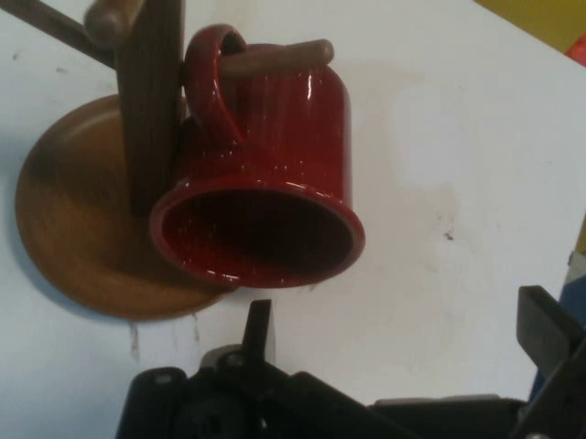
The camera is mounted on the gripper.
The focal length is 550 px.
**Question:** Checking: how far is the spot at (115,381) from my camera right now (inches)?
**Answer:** 11.3 inches.

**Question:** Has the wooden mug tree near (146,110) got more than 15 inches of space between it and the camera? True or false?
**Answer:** False.

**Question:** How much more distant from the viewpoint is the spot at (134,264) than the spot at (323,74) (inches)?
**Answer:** 1.8 inches.

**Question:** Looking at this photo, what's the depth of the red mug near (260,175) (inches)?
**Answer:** 8.6 inches.

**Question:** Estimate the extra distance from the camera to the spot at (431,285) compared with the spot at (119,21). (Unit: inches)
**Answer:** 9.3 inches.

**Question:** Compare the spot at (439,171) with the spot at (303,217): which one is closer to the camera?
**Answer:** The spot at (303,217).

